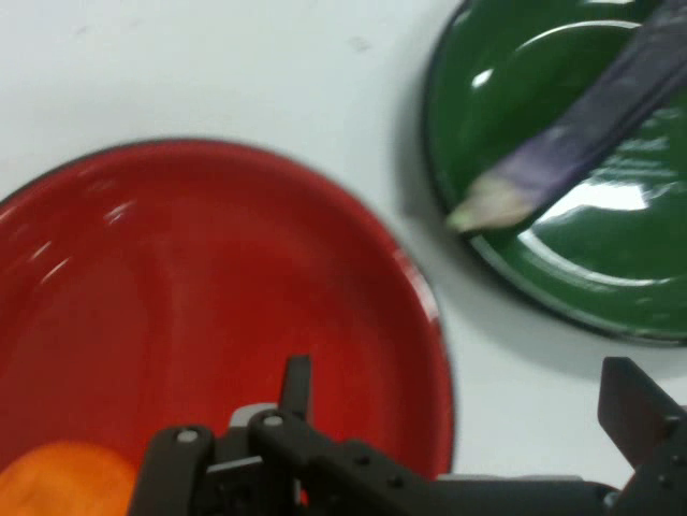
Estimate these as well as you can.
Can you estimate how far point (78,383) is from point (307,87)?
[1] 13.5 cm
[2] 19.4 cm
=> [2]
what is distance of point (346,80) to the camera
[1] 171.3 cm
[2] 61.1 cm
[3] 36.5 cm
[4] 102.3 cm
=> [3]
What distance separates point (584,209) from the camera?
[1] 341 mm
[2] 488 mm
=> [1]
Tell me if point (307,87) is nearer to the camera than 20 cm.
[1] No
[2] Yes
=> [1]
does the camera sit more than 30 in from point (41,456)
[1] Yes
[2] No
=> [2]
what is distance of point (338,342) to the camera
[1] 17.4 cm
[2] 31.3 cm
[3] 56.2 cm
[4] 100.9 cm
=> [2]
